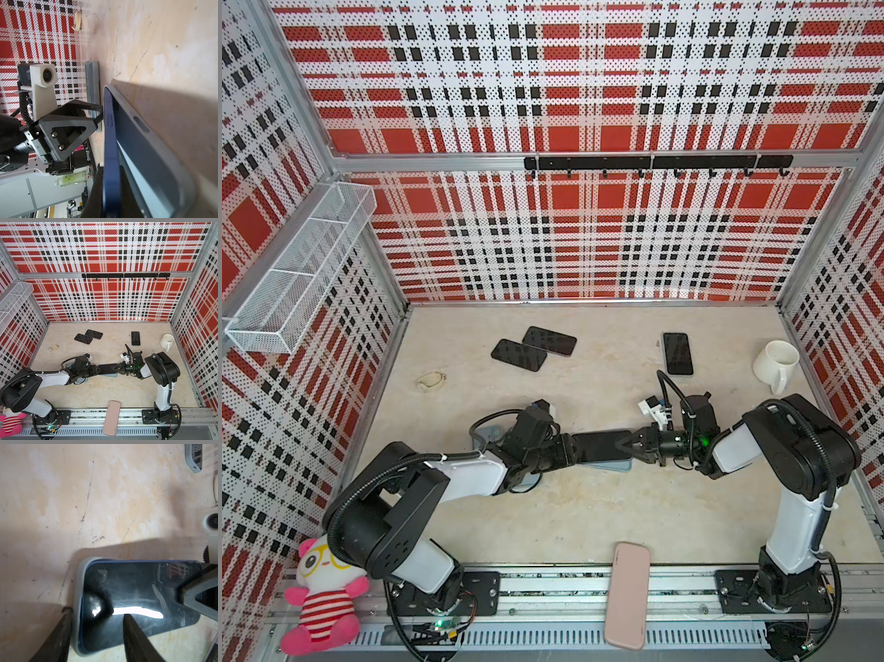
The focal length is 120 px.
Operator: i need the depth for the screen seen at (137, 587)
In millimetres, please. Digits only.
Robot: 118
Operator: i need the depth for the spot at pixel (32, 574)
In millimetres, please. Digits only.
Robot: 79
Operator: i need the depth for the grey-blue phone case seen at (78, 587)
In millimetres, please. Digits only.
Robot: 94
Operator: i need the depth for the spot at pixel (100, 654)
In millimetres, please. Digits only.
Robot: 121
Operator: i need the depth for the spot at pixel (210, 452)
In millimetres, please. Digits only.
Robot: 412
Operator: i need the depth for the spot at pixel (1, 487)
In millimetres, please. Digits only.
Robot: 68
